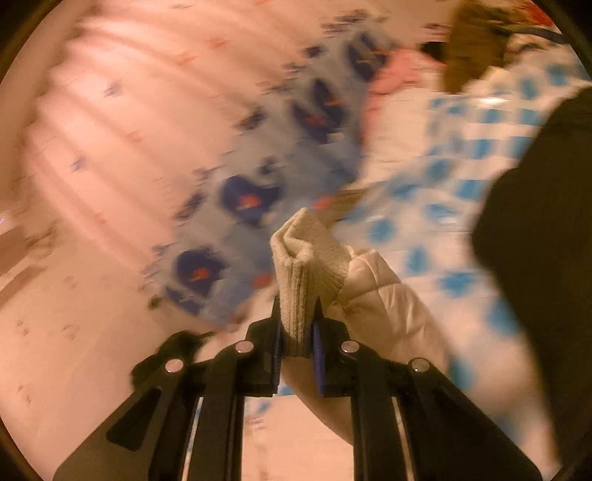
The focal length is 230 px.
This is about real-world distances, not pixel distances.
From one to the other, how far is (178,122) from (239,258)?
0.603m

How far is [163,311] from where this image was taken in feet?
3.419

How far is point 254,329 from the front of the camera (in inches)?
3.52

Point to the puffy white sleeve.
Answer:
[380,296]

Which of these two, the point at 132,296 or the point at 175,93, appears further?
the point at 132,296

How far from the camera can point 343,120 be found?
795 mm

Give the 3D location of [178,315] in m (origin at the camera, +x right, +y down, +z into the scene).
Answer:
(-0.633, 0.359, 1.058)

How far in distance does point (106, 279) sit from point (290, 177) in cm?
117.0

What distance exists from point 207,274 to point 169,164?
0.475 m

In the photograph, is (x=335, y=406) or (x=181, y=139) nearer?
(x=335, y=406)

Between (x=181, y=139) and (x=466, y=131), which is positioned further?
(x=181, y=139)

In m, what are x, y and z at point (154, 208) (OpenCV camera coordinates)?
(-0.579, -0.156, 0.783)

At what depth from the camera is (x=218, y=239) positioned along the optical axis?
2.820ft

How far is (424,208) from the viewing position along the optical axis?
1.270 feet

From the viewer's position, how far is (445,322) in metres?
0.253

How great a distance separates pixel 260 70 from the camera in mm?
668

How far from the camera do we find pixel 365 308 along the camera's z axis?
14.3 centimetres

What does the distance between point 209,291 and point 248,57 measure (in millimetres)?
978
